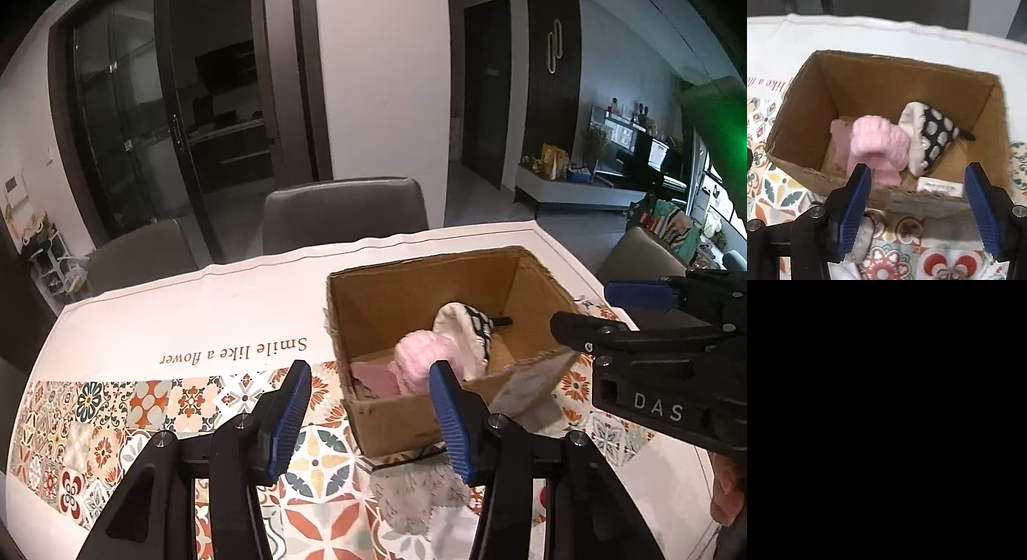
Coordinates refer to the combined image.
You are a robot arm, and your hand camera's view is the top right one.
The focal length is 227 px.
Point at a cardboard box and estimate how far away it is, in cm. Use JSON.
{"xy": [825, 90], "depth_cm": 30.5}
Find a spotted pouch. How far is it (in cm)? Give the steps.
Position in the image: (932, 138)
Opposite edges: (898, 121), (942, 156)
Apparent size = √((942 − 898)² + (156 − 121)²) = 56 px
True size ≈ 7.8 cm
Depth = focal length × true size ÷ apparent size = 227 × 7.8 ÷ 56 = 31.6 cm
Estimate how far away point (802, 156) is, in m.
0.251
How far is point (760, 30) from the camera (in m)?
0.514
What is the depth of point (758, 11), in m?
0.563
